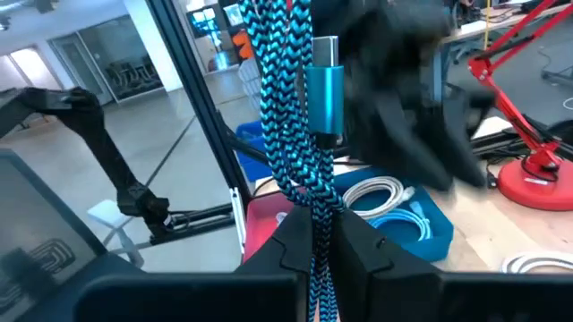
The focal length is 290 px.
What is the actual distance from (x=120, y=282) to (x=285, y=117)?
6.8 cm

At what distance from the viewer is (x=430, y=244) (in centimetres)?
47.2

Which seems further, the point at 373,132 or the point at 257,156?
the point at 257,156

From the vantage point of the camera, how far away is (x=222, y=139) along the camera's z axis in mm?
627

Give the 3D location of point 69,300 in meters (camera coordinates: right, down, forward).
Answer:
(-0.813, 0.516, 1.063)

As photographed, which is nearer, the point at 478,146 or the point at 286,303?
the point at 286,303

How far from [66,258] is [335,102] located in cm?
147.7

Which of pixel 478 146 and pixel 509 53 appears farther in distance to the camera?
pixel 478 146

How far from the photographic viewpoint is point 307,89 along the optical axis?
0.300 feet

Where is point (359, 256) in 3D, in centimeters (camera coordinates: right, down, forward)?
(1.6, 2.1, 6.4)

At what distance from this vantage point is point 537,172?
0.567 metres

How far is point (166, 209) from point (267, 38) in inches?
29.79

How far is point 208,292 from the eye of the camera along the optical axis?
0.035 metres

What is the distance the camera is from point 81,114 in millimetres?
607

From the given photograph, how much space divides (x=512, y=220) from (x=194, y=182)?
2554mm

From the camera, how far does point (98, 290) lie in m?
0.035

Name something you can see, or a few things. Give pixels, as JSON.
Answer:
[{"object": "braided blue-and-black USB cable", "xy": [286, 106]}]

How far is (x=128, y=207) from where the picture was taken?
2.267 ft
